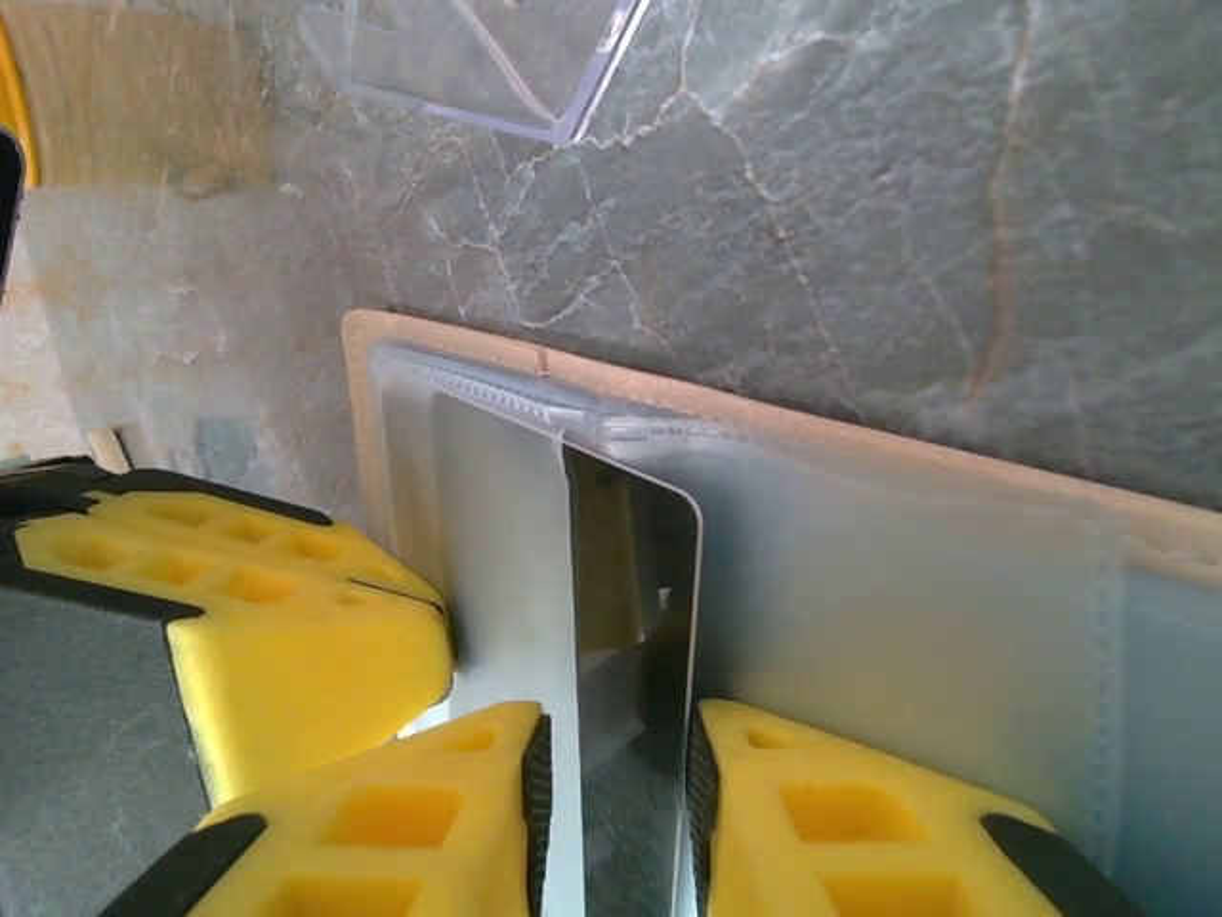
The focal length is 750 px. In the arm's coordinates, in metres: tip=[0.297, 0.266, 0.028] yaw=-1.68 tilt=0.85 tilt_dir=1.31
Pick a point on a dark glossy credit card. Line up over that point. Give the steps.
Dark glossy credit card: pixel (631, 631)
Going straight down, the gripper lands at: (644, 719)
Offset right in the picture ≈ -0.003 m
Offset up in the picture ≈ 0.011 m
Picture right, in the arm's axes = (cos(yaw), sin(yaw)) = (cos(-1.68), sin(-1.68)) = (-0.109, -0.994)
Picture up, in the arm's axes = (-sin(yaw), cos(yaw)) = (0.994, -0.109)
Move = offset right × picture right + offset up × picture up = -0.003 × (-0.109, -0.994) + 0.011 × (0.994, -0.109) = (0.011, 0.002) m
New position = tip + move = (0.297, 0.266) + (0.011, 0.002) = (0.308, 0.268) m
Distance to move = √(0.011² + 0.002²) = 0.011 m
Lined up already (within 0.02 m)? 0.011 < 0.02, so yes
